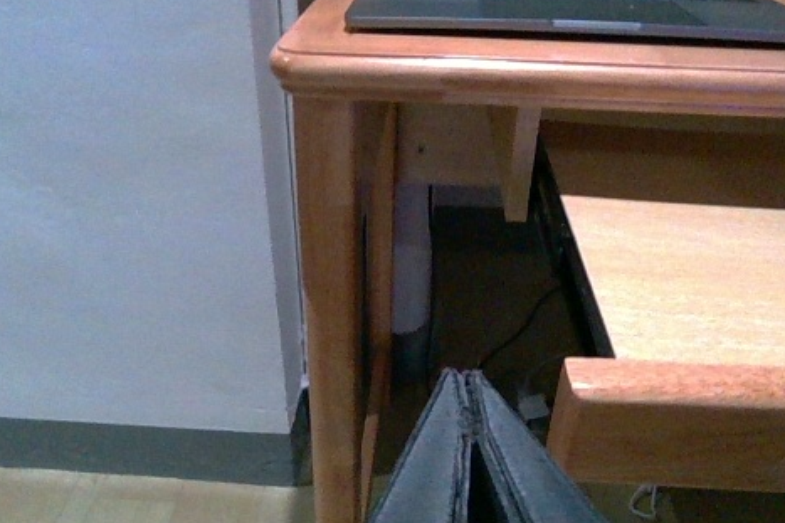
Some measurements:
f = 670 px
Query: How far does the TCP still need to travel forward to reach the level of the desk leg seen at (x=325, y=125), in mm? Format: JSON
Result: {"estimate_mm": 303}
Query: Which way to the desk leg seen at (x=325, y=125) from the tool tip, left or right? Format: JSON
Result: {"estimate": "left"}
